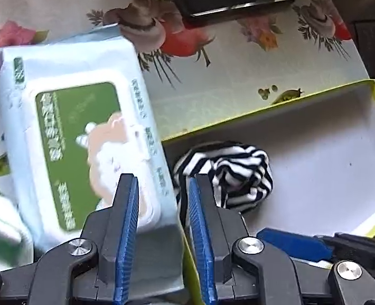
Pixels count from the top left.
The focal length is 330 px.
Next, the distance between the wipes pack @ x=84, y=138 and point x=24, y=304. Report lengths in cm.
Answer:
11.3
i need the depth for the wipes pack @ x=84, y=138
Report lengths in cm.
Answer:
17.0
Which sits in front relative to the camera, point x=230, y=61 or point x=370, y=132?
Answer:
point x=230, y=61
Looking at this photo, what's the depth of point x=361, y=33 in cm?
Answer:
63.2
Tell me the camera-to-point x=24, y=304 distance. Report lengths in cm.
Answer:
6.9
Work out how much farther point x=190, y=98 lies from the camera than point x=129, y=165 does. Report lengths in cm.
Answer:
9.8
